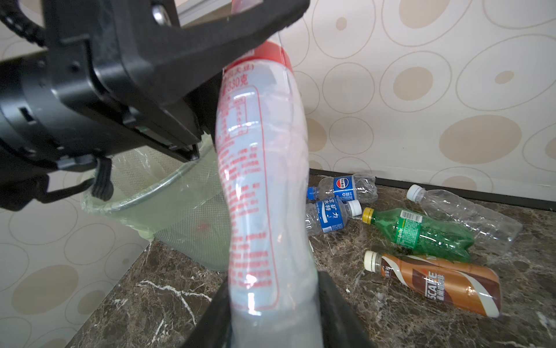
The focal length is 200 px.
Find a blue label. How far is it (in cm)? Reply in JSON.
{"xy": [329, 212], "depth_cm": 39.7}
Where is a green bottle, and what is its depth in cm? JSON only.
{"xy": [443, 239], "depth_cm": 31.1}
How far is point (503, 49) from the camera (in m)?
0.264
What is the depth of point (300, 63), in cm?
40.8
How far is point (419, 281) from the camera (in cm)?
29.1
